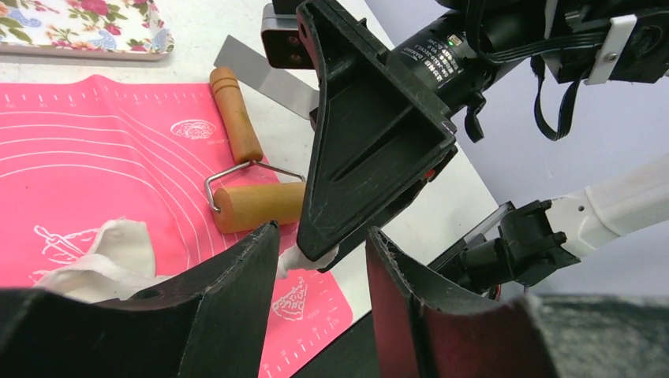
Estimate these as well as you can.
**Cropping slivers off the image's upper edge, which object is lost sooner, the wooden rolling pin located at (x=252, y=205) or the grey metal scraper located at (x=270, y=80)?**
the grey metal scraper

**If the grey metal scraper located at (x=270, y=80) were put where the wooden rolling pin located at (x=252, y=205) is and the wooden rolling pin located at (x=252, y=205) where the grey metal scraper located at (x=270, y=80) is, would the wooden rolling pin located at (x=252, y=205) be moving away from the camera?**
yes

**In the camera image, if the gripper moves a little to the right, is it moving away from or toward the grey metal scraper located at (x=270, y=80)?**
away from

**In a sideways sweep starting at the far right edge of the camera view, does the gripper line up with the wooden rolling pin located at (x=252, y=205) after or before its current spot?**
after

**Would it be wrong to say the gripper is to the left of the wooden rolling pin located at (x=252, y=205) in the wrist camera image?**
yes

